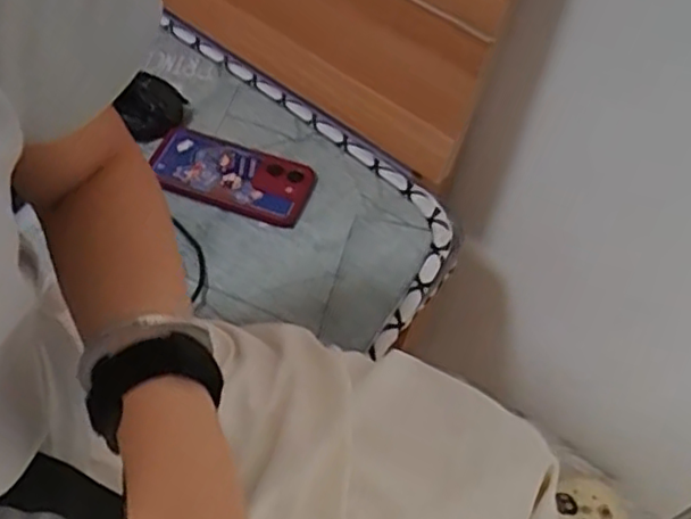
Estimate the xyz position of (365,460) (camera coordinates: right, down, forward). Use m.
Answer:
(0.014, 0.143, 0.524)

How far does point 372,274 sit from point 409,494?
0.728 feet

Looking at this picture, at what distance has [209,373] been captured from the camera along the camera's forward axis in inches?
13.02

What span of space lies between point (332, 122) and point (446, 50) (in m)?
0.171

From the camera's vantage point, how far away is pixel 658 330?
0.829 m

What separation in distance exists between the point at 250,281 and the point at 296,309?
1.95 inches

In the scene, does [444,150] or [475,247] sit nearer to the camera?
[444,150]

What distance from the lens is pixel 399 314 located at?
681mm

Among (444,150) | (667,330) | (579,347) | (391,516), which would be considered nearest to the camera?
(391,516)

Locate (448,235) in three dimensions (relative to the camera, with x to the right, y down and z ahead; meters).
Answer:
(0.100, -0.024, 0.721)

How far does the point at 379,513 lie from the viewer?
0.535m

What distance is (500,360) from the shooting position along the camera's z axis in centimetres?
102.5

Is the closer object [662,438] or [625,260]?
[625,260]

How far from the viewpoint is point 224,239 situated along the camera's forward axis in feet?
2.280

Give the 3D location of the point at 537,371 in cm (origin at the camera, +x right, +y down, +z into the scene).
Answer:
(25.5, 14.9, 99.3)

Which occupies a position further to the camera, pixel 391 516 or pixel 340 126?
pixel 340 126

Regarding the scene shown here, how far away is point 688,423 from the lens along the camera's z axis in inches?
35.82

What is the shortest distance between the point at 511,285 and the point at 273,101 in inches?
14.25

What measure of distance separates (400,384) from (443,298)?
1.509 feet

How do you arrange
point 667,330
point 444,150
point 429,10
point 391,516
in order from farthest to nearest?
point 667,330 > point 444,150 > point 429,10 > point 391,516

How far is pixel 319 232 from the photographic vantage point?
71.1 cm

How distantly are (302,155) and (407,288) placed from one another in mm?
180

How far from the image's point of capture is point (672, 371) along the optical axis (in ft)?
2.847
